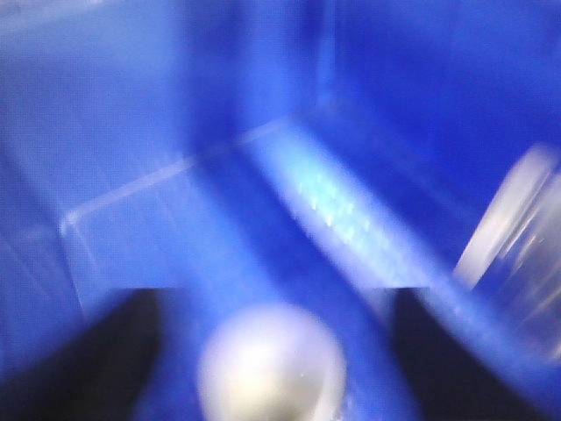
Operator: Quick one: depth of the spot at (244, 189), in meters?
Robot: 0.401 meters from the camera.
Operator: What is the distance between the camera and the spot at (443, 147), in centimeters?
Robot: 35.6 centimeters, roughly.
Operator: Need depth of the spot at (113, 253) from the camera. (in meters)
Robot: About 0.360 meters.
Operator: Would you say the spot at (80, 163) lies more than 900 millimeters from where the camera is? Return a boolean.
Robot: false
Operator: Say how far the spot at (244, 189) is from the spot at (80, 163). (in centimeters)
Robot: ~14.0 centimeters
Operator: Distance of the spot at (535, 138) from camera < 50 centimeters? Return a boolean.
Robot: true
